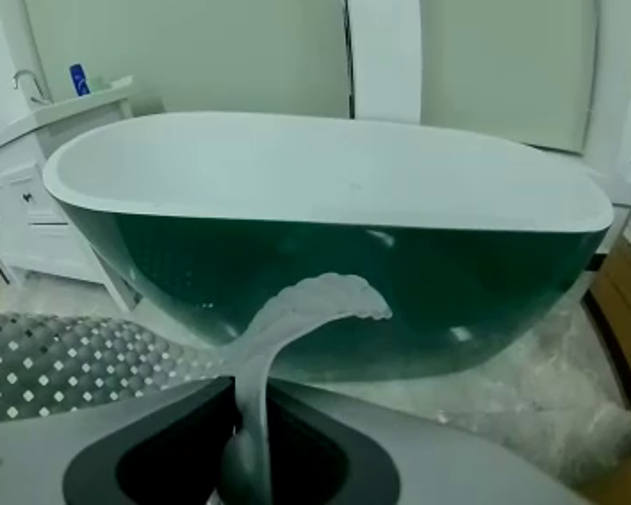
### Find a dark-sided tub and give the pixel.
394,245

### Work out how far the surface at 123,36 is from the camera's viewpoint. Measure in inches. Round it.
29

